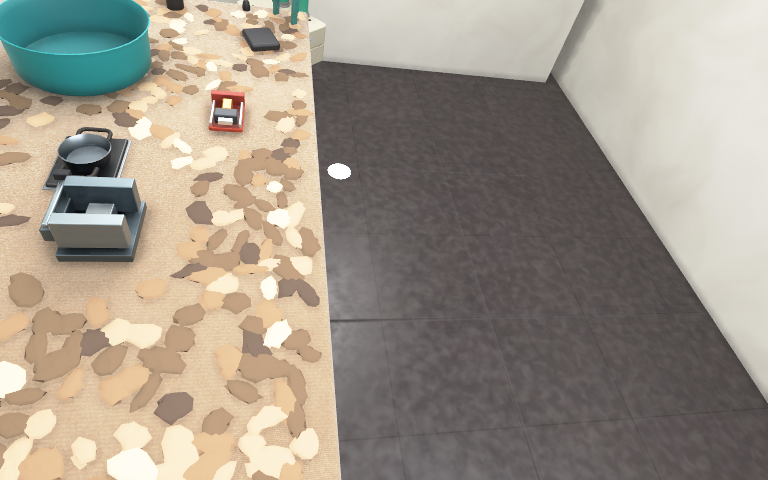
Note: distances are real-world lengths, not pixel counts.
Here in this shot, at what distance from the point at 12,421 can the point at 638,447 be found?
1.85m

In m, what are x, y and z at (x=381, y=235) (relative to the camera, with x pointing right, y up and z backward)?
(-0.011, 0.020, -2.193)

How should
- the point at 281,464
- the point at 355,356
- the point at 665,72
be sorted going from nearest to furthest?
the point at 281,464, the point at 355,356, the point at 665,72

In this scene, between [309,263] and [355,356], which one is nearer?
[309,263]

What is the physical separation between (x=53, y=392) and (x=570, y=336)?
1794 mm

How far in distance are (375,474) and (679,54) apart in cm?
242.1

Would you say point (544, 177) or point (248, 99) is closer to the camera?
point (248, 99)

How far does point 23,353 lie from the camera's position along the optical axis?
846 millimetres

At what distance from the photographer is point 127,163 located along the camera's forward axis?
118.7 centimetres

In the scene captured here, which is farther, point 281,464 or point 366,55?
point 366,55

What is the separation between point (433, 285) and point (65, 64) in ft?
4.79

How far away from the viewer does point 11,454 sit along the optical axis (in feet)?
2.43

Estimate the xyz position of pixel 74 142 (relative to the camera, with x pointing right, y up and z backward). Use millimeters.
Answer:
(-738, 232, -1155)

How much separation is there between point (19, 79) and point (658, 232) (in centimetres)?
275.1

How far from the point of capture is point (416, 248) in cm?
217.9

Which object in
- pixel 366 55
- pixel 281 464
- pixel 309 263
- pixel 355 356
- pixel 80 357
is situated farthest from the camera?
pixel 366 55

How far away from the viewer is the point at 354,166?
8.114 feet

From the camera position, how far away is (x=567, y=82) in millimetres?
3356

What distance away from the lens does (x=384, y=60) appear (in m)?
3.15

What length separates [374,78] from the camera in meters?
3.07

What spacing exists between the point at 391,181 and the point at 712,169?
4.896 ft

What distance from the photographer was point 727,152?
216.2 cm

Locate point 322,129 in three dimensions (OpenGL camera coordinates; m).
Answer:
(-0.333, 0.599, -2.627)
